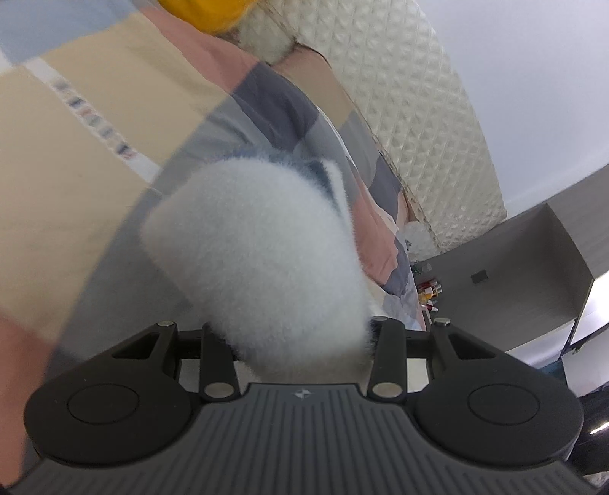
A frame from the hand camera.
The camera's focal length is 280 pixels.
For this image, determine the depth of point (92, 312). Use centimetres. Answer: I'd say 18.5 centimetres.
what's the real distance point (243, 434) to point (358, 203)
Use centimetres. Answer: Around 60.5 centimetres, point to point.
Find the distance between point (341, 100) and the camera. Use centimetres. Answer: Somewhere near 70.3 centimetres.
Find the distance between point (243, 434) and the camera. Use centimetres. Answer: I'd say 4.7 centimetres.
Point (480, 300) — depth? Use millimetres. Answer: Estimated at 1303 millimetres.
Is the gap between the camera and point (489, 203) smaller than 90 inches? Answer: yes
